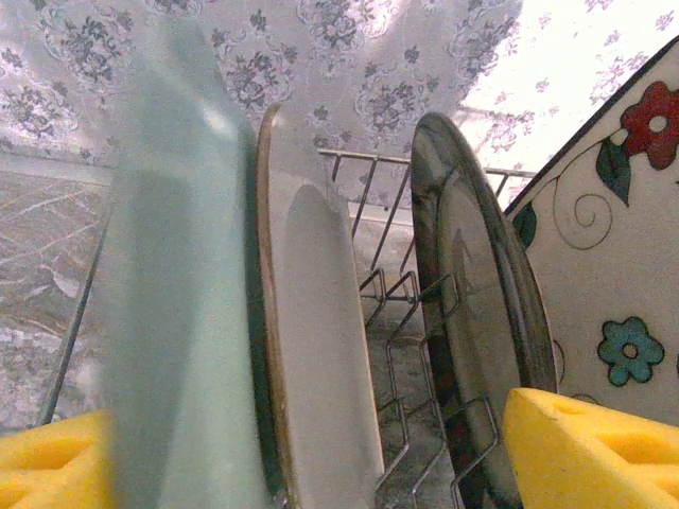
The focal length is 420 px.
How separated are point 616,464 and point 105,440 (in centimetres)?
8.0

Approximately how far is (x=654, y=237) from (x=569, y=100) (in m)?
0.188

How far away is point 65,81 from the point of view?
318mm

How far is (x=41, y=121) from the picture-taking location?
0.345m

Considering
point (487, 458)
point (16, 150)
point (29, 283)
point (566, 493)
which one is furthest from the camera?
point (16, 150)

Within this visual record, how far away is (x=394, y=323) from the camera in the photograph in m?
0.338

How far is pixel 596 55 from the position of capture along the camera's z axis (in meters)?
0.323

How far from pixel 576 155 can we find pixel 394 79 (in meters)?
0.150

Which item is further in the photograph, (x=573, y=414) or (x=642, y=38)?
(x=642, y=38)

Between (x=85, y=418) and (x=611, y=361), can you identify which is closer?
(x=85, y=418)

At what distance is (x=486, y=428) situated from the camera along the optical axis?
0.738 feet

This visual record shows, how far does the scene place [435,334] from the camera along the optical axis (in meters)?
0.307

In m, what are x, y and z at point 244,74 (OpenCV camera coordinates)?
(-0.075, -0.141, 0.322)

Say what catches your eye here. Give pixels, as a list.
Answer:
- dark grey plate (467, 297)

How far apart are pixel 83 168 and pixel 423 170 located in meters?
0.302

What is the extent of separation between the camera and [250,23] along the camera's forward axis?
11.51 inches

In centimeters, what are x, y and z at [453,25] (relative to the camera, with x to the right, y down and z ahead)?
(8.2, -16.7, 30.0)

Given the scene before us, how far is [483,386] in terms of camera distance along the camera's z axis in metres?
0.231
